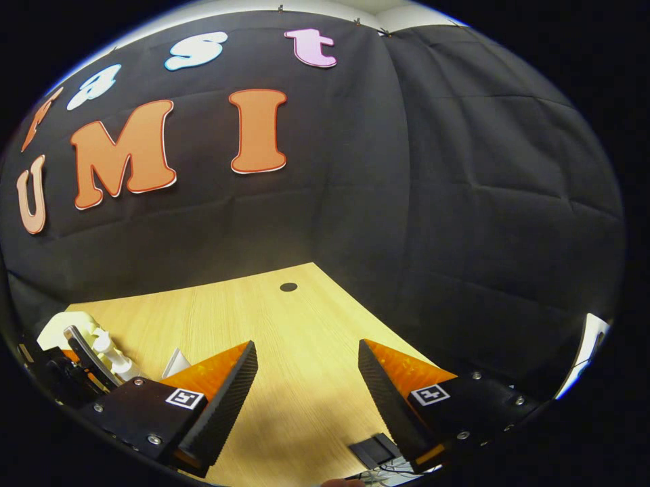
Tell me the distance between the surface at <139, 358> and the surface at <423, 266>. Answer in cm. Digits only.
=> 89.5
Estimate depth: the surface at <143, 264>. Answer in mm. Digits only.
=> 495
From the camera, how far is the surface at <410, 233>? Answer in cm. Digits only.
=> 72.7
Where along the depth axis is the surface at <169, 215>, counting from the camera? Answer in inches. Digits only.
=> 19.1
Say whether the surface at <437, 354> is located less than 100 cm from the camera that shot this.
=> yes
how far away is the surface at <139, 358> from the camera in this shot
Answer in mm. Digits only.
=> 282
